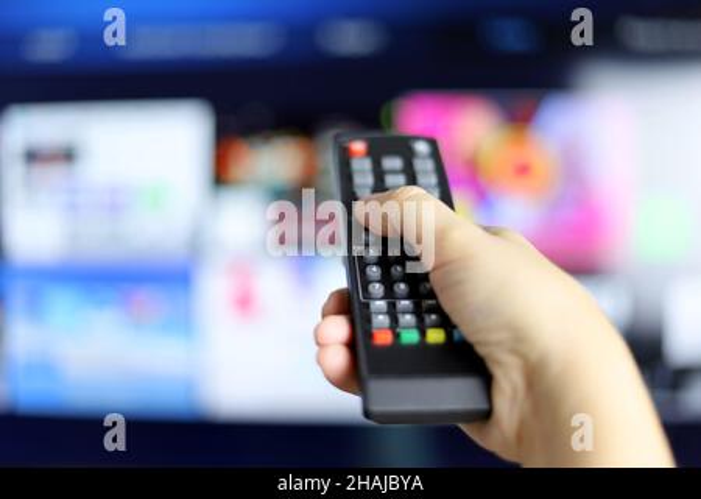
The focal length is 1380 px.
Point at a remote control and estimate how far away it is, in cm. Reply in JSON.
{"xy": [402, 298], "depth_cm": 59.1}
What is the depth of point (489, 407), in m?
0.565
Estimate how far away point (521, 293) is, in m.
0.578
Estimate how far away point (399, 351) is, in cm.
57.1
